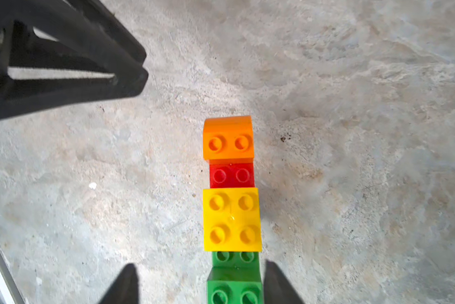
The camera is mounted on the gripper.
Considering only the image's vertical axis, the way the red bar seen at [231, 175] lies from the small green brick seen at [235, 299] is up.
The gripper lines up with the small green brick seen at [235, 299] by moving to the right.
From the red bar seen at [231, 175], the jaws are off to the left as seen in the photo.
